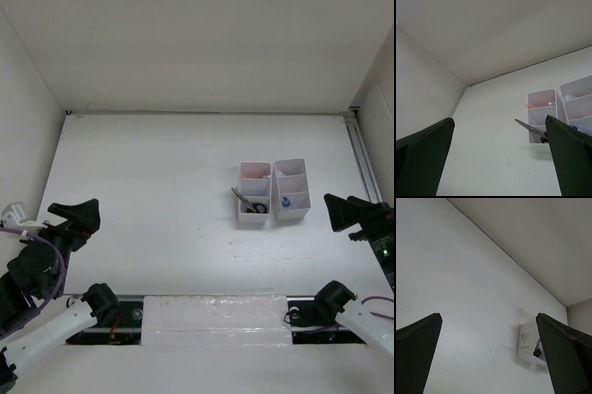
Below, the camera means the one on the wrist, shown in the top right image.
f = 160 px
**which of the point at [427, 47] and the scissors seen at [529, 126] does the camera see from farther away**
the point at [427, 47]

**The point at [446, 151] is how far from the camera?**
133 mm

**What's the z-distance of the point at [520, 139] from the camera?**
596 mm

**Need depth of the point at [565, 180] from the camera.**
98 mm

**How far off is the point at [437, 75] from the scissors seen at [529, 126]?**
806 mm

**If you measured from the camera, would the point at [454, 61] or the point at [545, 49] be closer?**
the point at [545, 49]

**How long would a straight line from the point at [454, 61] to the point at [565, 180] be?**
1031 mm

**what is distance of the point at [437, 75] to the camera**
1087 mm

